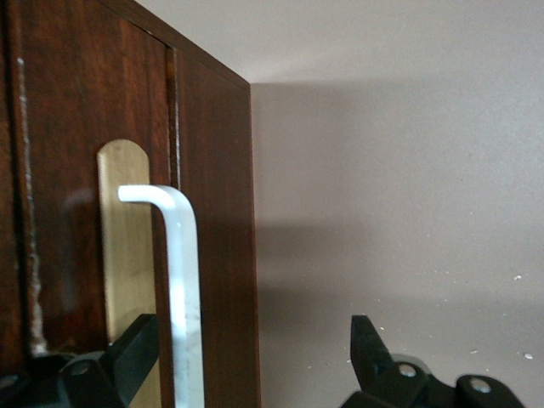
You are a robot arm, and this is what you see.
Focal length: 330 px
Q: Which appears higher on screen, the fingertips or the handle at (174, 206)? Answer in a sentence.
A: In the photo, the handle at (174, 206) appears higher than the fingertips.
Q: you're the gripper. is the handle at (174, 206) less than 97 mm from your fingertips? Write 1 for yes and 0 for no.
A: 1
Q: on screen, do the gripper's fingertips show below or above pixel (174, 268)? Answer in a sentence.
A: In the frame, the gripper's fingertips are below pixel (174, 268).
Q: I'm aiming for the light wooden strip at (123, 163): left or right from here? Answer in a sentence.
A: The lateral correction needed for the light wooden strip at (123, 163) is to the left.
